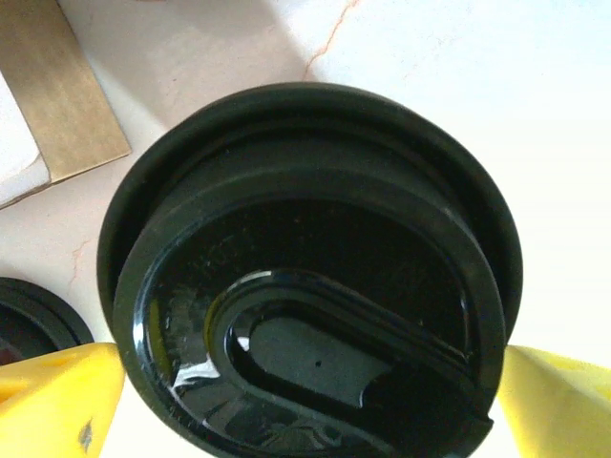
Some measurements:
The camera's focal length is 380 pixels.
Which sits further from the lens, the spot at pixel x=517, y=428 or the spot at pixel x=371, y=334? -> The farther one is the spot at pixel x=517, y=428.
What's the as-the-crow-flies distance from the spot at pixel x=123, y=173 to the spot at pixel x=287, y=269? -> Roughly 0.152 metres in a straight line.
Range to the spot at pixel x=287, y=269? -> Approximately 0.062 metres.
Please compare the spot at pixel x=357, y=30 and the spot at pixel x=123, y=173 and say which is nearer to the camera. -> Going with the spot at pixel x=357, y=30.
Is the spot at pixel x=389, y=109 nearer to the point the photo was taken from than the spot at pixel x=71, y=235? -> yes
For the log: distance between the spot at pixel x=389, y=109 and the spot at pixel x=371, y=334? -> Around 0.038 metres.
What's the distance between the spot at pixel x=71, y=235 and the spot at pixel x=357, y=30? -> approx 0.174 metres
